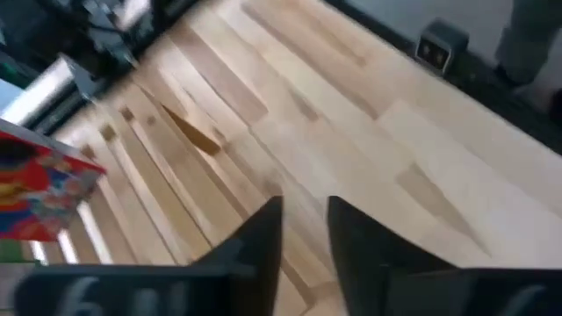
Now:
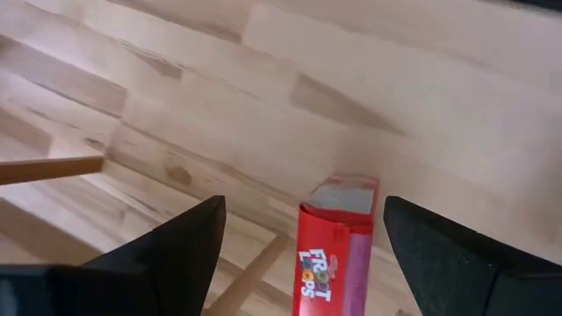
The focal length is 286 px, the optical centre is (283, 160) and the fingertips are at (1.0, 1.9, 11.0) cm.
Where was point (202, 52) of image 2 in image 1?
[341, 112]
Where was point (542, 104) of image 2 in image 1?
out of view
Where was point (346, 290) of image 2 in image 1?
out of view
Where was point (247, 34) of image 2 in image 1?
[384, 117]
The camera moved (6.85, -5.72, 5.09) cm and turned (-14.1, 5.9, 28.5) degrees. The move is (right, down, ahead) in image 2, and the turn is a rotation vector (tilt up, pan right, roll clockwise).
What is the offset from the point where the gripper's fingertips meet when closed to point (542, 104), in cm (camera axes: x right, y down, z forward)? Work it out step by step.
Match in image 1: out of view, so can't triangulate
Depth ≈ 22.5 cm
Right of the camera ≈ 20.7 cm
Down from the camera ≈ -4.5 cm
From the fingertips = (right, down, depth) − fingertips = (20.7, -4.5, 22.5) − (1.0, 1.9, 11.0) = (19.7, -6.4, 11.5) cm
Between the fingers? no
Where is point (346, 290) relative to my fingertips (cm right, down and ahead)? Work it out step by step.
Match in image 1: out of view, so can't triangulate
Depth ≈ 14.5 cm
Right of the camera = (x − centre x) × depth ÷ focal length = (346 − 283) × 14.5 ÷ 286 = 3.2 cm
Down from the camera = (y − centre y) × depth ÷ focal length = (290 − 160) × 14.5 ÷ 286 = 6.6 cm
From the fingertips = (right, down, depth) − fingertips = (3.2, 6.6, 14.5) − (1.0, 1.9, 11.0) = (2.2, 4.7, 3.5) cm
Between the fingers? no
